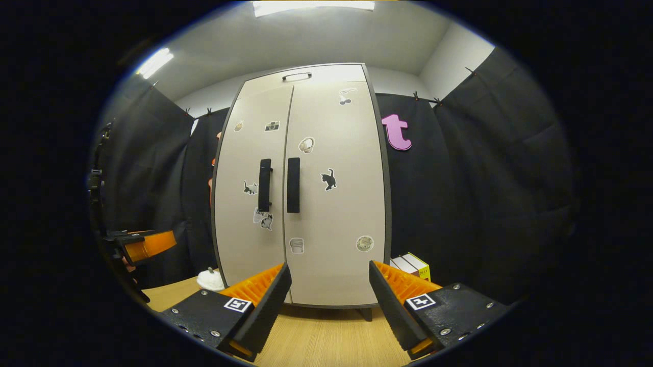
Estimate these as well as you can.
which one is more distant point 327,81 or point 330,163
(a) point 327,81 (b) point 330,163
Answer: a
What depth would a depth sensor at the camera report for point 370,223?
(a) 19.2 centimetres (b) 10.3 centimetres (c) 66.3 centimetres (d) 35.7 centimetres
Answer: d
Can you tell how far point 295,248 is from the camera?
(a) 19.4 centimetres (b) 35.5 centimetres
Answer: b
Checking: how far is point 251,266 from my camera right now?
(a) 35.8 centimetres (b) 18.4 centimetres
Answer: a
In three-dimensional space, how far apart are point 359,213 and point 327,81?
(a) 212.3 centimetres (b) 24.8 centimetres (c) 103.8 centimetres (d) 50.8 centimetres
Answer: d
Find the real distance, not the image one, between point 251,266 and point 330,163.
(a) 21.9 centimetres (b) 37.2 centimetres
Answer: b
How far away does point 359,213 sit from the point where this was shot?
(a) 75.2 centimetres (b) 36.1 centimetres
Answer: b
